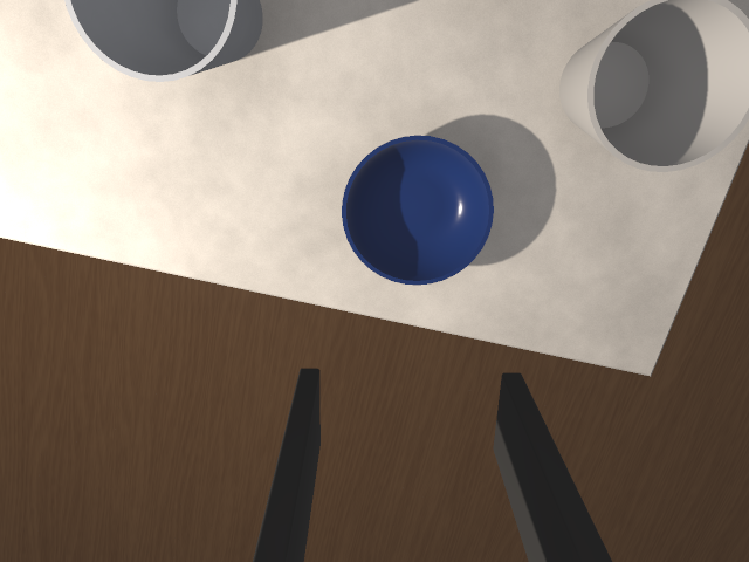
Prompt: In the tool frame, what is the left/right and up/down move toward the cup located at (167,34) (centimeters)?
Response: Left: 13.5 centimeters; up: 9.4 centimeters

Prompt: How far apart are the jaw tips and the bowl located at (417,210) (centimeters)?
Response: 28.5 centimeters

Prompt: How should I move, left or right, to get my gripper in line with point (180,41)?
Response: Left

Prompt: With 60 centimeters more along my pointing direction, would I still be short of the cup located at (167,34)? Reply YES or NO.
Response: NO

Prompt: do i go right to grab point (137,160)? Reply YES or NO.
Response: NO

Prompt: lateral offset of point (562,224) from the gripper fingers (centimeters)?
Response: Right: 12.6 centimeters

